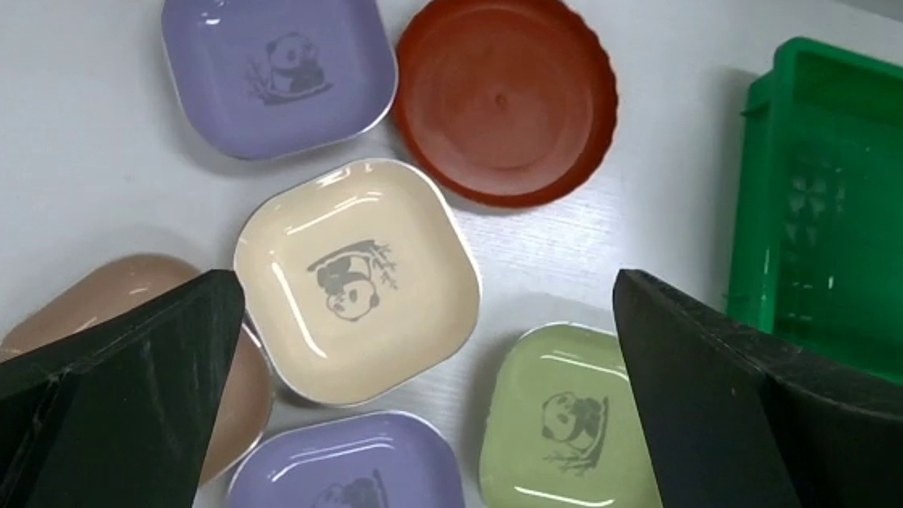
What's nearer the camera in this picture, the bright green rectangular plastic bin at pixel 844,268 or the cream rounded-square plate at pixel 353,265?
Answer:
the cream rounded-square plate
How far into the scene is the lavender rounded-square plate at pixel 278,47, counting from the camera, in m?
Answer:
0.447m
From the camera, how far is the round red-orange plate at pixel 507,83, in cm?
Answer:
47.7cm
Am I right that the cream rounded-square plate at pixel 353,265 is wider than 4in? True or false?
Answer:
true
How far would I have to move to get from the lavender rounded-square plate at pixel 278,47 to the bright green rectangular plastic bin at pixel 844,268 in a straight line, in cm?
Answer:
47.5cm
